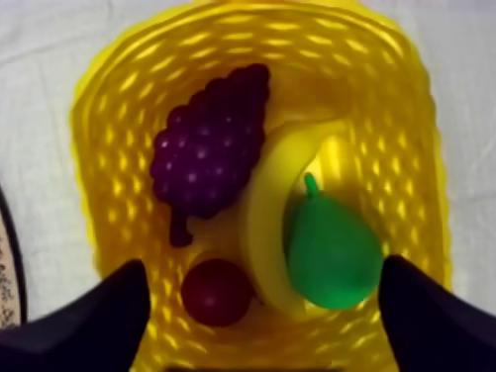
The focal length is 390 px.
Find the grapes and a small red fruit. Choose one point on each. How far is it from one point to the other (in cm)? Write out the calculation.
Grapes: at (207, 148), depth ≈ 22.4 cm
Small red fruit: at (216, 291), depth ≈ 23.1 cm
Offset across the image ≈ 8.7 cm
Depth offset = 23.1 − 22.4 = 0.7 cm
Total distance = √(offset across the image² + depth offset²) = √(8.7² + 0.7²) = 8.7 cm
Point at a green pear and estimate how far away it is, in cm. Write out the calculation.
Position in the image: (332, 247)
Opposite edges: (290, 221), (373, 292)
Size in pixels = √((373 − 290)² + (292 − 221)²) = 109 px
Physical size ≈ 7.1 cm
Depth = focal length × physical size ÷ size in pixels = 390 × 7.1 ÷ 109 = 25.4 cm
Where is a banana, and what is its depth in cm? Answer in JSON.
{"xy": [267, 213], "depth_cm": 24.4}
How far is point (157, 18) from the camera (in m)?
0.16
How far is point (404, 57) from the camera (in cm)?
18.3
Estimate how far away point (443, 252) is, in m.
0.18
